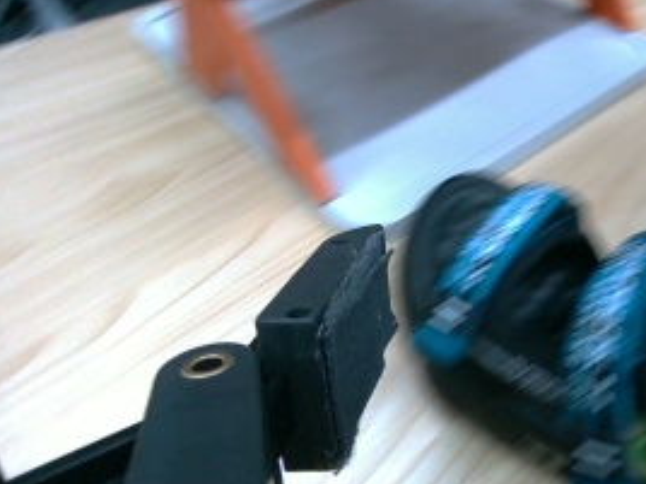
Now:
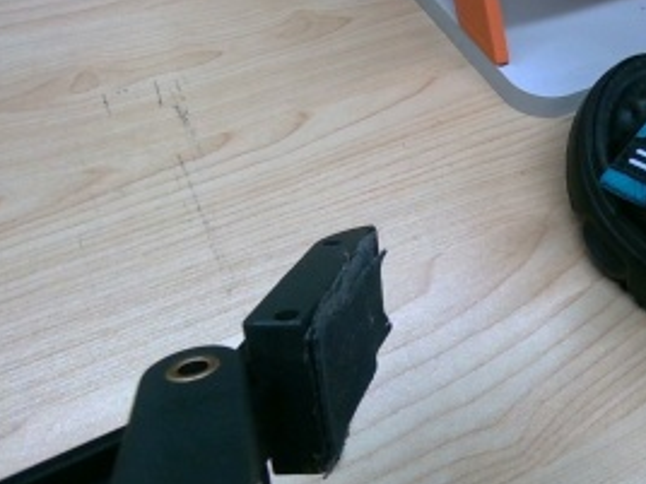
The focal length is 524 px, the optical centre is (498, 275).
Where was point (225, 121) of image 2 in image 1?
[34, 328]
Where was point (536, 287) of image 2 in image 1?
[386, 446]
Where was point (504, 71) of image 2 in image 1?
[332, 205]
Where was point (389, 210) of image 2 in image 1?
hidden
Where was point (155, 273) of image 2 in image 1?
out of view
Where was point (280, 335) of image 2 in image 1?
on the gripper
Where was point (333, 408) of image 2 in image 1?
on the gripper
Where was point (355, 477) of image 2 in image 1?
out of view
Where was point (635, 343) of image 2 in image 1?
out of view
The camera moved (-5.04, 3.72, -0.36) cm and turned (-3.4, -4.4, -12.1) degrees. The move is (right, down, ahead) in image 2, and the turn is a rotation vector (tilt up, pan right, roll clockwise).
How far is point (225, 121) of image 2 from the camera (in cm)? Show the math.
In image 1: (34, 328)
Lens distortion: small
Without the rotation = (34, 328) rotated by (3.4, 4.4, 12.1) degrees = (103, 206)
Shift in x = 103 − 225 = -122 px
Pixels from centre = 103 − 498 = -395 px
Depth = (focal length × move right − pixels from centre × move ahead) / shift = (524 × (-5.04) − (-395) × (-0.36)) / (-122) = (-2640.96 − 142.2) / (-122) = -2783.16 / (-122) = 22.8 cm
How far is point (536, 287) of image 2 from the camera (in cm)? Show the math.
In image 1: (386, 446)
Lens distortion: small
Without the rotation = (386, 446) rotated by (3.4, 4.4, 12.1) degrees = (400, 388)
Shift in x = 400 − 536 = -136 px
Pixels from centre = 400 − 498 = -98 px
Depth = (focal length × move right − pixels from centre × move ahead) / shift = (524 × (-5.04) − (-98) × (-0.36)) / (-136) = (-2640.96 − 35.28) / (-136) = -2676.24 / (-136) = 19.7 cm
